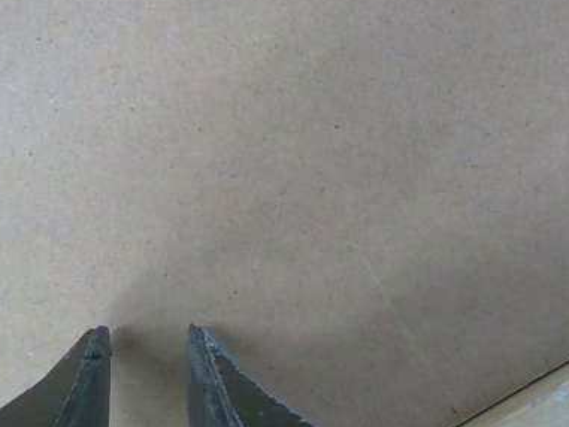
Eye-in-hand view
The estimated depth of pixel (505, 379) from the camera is 15.3 centimetres.
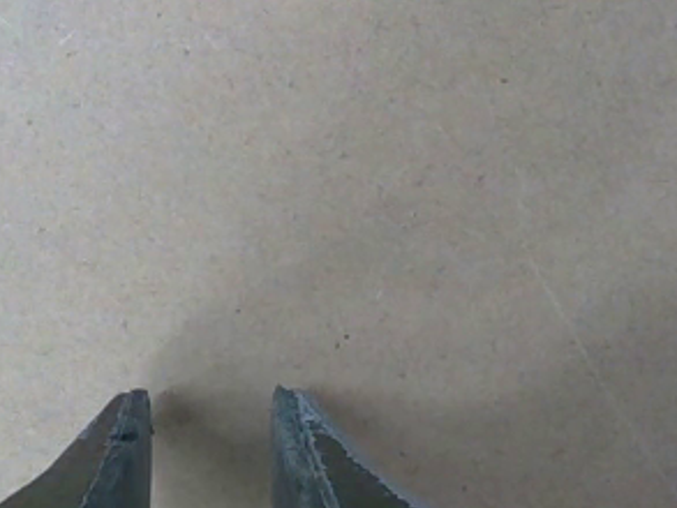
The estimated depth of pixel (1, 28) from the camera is 14.9 centimetres.
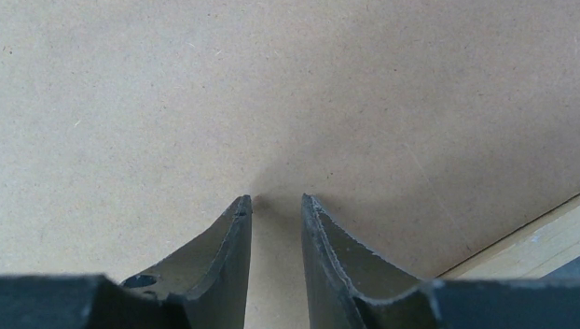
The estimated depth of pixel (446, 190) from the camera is 14.6 centimetres.
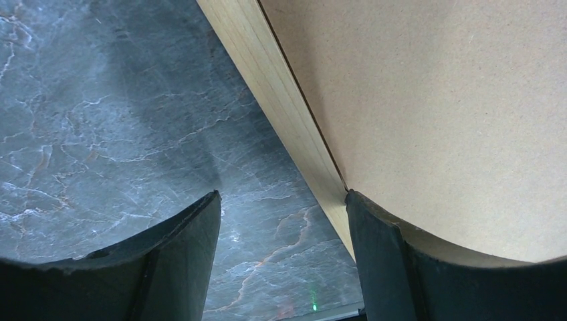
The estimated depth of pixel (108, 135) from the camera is 12.5 centimetres.
